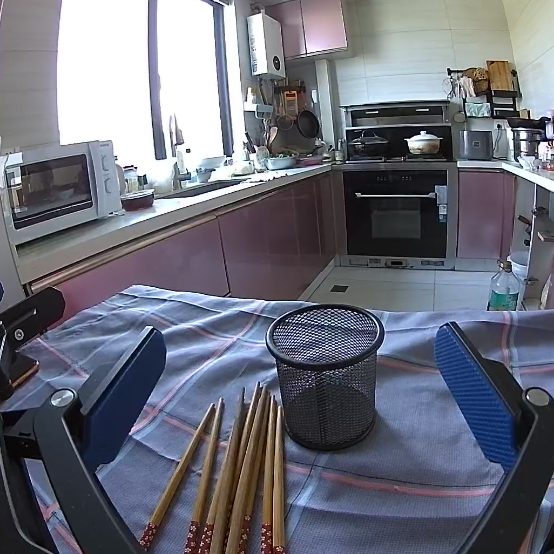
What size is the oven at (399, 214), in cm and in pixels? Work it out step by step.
Actual size: about 75.2 cm
Endpoints: (399, 163), (399, 267)
Apparent size = 267 - 163 = 104 px
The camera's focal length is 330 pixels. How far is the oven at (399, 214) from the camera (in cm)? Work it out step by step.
Distance = focal length * actual size / apparent size = 330 * 75.2 / 104 = 238.6 cm
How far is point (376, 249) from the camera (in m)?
2.427
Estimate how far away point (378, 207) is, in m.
2.320
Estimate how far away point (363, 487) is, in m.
0.190
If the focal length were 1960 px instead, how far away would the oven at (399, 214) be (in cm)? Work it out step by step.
Distance = focal length * actual size / apparent size = 1960 * 75.2 / 104 = 1417.2 cm
